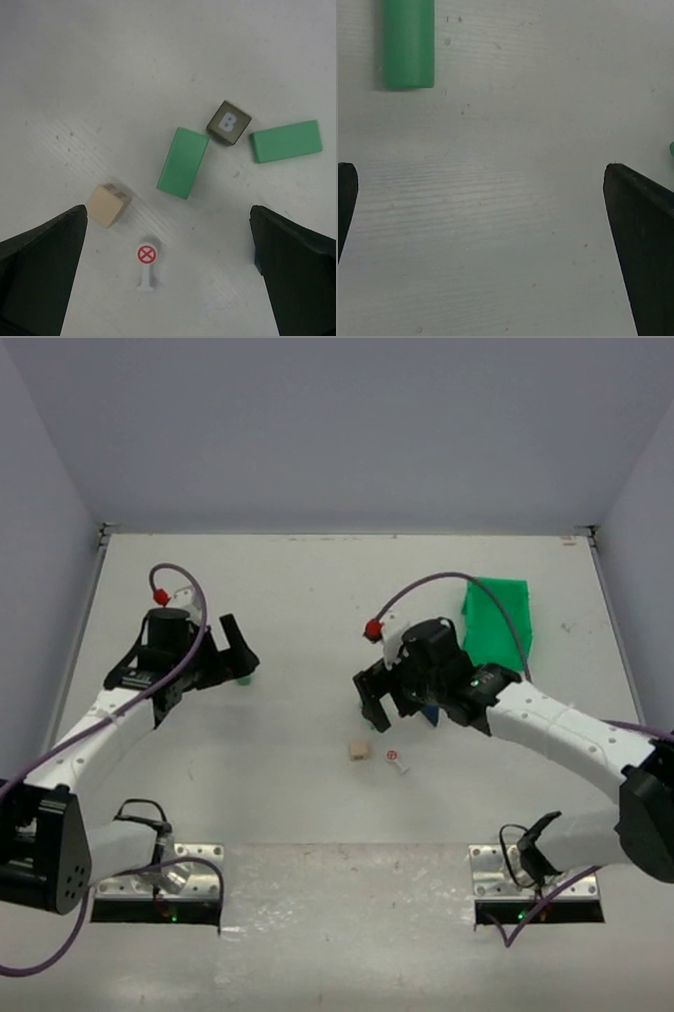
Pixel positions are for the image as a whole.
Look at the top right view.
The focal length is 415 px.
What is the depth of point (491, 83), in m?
0.267
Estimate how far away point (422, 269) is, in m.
0.258
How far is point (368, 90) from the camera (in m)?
0.235
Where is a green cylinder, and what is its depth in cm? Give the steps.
Position in the image: (408, 31)
Endpoints: (380, 32), (433, 32)
Size in pixels = 433 - 380 = 53 px
Physical size ≈ 2.8 cm
Depth = focal length · physical size / size in pixels = 415 · 2.8 / 53 = 21.9 cm
